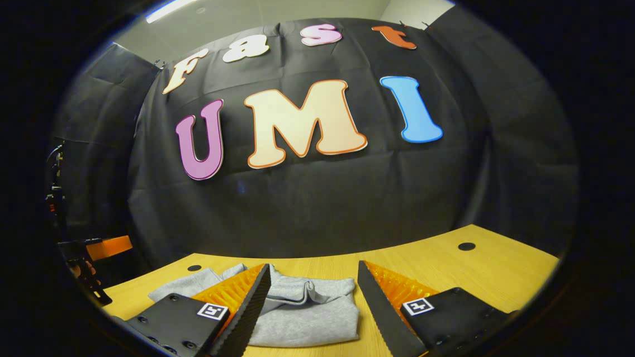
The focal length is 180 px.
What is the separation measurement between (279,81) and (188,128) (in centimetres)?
40.9

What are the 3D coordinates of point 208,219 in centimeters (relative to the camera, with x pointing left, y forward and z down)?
(39.6, 55.2, 16.5)

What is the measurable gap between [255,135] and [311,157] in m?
0.20

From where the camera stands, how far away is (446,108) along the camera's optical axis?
49.2cm

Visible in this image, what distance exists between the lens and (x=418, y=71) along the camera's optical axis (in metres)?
0.51

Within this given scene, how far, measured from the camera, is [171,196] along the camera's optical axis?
56.0cm

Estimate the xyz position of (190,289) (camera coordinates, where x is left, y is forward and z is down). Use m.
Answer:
(0.325, 0.283, 0.318)

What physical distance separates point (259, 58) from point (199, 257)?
96.5 cm

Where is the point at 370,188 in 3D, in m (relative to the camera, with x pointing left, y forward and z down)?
(-0.154, 0.507, 0.032)

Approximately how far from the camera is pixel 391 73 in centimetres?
51.9

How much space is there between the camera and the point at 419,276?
12.03 inches

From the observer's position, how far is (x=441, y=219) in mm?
497

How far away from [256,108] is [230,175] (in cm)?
26.7

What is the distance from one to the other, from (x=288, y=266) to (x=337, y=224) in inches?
8.43

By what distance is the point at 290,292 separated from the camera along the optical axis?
308mm

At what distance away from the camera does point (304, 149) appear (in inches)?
20.42

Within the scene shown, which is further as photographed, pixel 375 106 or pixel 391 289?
pixel 375 106

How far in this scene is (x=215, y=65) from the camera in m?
0.56

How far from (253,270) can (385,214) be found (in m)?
0.47

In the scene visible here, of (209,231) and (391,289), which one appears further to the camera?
(209,231)

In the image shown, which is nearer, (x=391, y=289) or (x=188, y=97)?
(x=391, y=289)
